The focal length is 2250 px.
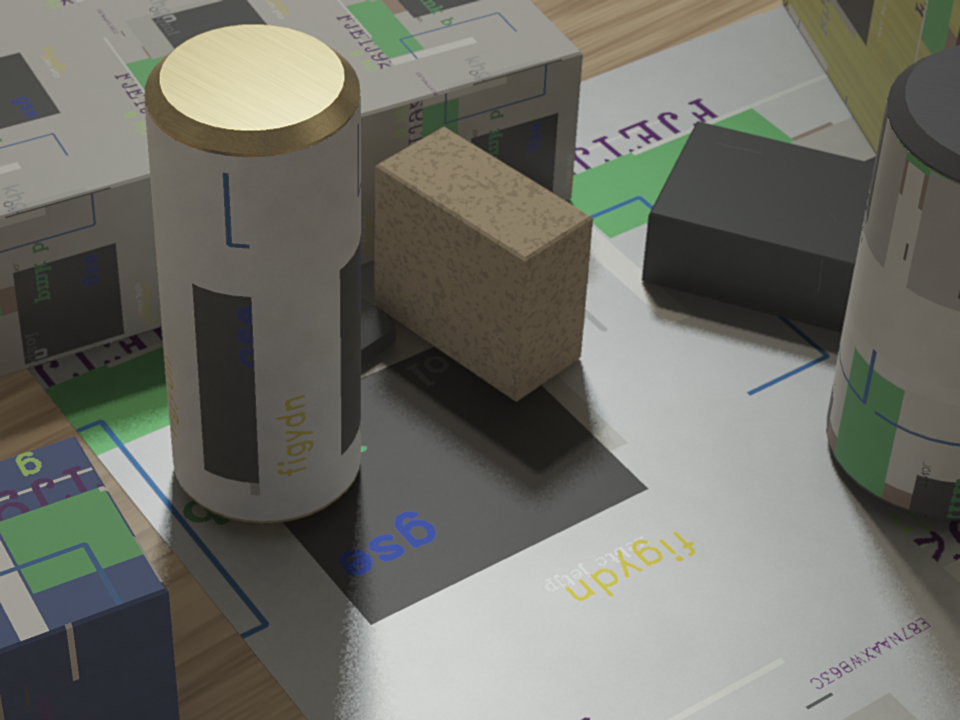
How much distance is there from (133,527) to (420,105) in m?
0.16

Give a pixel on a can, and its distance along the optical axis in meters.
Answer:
[259, 268], 0.557 meters

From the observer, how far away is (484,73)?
0.69 metres

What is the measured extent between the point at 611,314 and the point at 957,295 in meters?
0.14

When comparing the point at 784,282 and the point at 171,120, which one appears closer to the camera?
the point at 171,120

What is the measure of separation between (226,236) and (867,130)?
0.29 meters

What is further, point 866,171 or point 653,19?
point 653,19

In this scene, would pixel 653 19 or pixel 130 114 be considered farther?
pixel 653 19

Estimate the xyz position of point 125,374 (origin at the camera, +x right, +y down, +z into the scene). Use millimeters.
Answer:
(-105, 4, 666)

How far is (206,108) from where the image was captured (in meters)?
0.54

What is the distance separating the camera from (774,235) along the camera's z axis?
68.2cm

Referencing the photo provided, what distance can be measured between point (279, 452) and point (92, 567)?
0.299ft

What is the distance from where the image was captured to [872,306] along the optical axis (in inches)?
23.68

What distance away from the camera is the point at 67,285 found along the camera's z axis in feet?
2.14

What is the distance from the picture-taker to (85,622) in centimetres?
50.8

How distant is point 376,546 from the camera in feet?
2.03

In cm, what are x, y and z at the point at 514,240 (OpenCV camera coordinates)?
(1.0, -3.4, 63.2)

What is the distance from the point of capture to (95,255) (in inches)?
25.66
